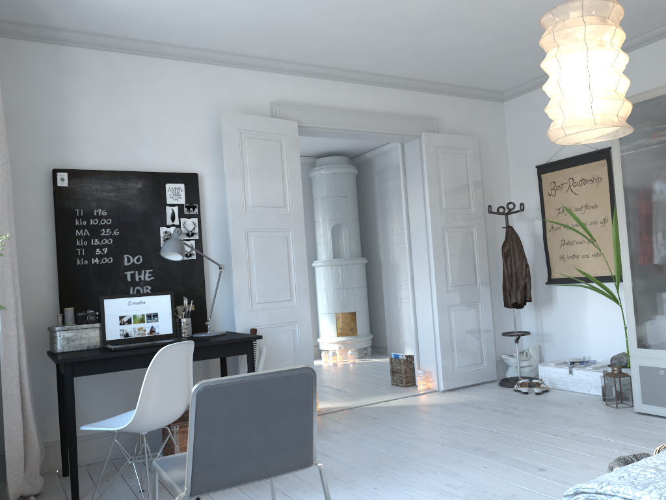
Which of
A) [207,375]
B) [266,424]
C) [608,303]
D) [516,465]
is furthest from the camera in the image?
[608,303]

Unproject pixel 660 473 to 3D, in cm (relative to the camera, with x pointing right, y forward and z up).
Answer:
(72, 128, -47)

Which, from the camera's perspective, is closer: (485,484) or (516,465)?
(485,484)

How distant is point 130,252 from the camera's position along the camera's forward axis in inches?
154

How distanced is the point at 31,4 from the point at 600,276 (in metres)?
4.69

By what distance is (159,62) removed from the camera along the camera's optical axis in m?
4.14

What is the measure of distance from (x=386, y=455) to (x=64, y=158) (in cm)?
280

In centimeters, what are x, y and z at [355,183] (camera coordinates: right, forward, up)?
(31, 794, 105)

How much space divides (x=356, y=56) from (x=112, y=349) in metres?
2.88

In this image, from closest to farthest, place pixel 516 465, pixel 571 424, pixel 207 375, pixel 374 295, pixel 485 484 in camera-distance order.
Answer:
pixel 485 484, pixel 516 465, pixel 571 424, pixel 207 375, pixel 374 295

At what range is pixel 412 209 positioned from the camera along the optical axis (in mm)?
5423

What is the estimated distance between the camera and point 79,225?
3756 millimetres

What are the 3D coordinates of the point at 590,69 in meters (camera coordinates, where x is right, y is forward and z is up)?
(1.02, 2.29, 0.76)

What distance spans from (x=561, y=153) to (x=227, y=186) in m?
3.12

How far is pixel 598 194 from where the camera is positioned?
16.3 feet

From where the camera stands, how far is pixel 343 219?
7.72 metres

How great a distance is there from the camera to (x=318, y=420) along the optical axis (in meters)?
4.45

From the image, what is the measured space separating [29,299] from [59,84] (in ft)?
4.65

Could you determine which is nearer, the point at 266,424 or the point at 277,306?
the point at 266,424

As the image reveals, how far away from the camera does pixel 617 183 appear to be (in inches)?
159

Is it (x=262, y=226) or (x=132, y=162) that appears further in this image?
(x=262, y=226)

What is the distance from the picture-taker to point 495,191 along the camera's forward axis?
574cm

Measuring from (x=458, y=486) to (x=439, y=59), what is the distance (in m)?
3.36
